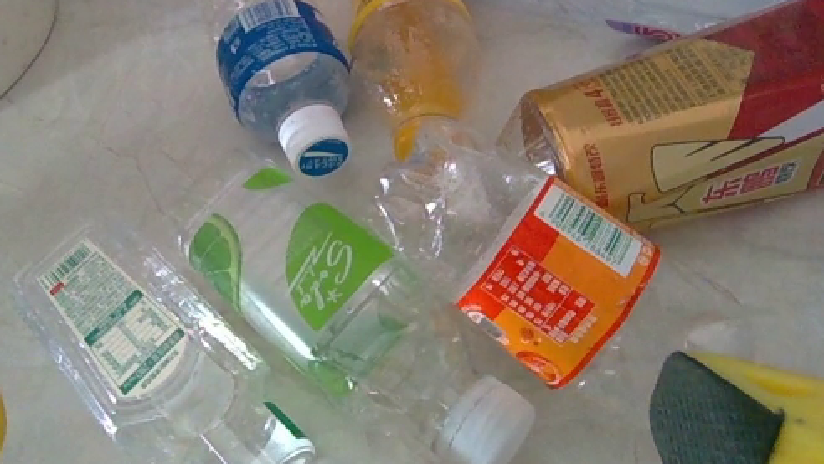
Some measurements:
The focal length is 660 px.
Vertical direction in the photo, the white label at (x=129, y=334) to the orange NFC juice bottle: up.
Compared with the jaws, the orange NFC juice bottle is further to the right in the image.
In this picture, the orange NFC juice bottle is positioned, with respect to the white label, to the right.
